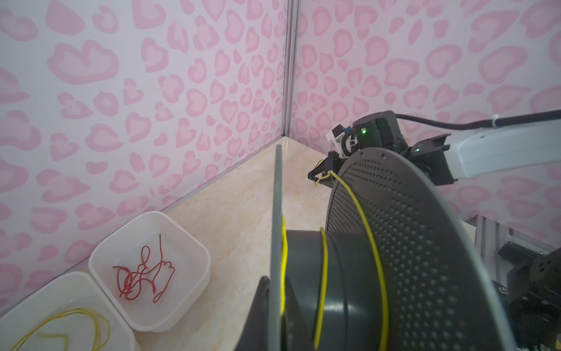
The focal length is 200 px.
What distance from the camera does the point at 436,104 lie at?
55.7 cm

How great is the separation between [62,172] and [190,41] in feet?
1.264

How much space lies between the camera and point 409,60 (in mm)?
550

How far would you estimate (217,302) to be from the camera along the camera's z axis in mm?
414

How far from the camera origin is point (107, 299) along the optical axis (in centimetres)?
35.4

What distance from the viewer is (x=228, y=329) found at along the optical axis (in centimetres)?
38.1

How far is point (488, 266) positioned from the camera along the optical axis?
0.482 meters

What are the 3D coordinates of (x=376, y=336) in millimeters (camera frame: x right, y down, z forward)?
(53, 77, 101)

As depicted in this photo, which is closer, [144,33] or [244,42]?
[144,33]

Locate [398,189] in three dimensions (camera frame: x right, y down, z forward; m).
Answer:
(0.064, 0.007, 0.100)

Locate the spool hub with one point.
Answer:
[318,258]

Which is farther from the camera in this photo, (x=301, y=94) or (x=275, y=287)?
(x=301, y=94)

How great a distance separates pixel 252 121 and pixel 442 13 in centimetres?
59.0

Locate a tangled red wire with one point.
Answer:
(142, 273)

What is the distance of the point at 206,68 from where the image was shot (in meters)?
0.541

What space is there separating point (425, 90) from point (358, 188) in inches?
23.77

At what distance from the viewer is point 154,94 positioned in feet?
1.543

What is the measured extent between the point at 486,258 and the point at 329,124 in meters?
0.583

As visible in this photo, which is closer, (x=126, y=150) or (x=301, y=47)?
(x=126, y=150)
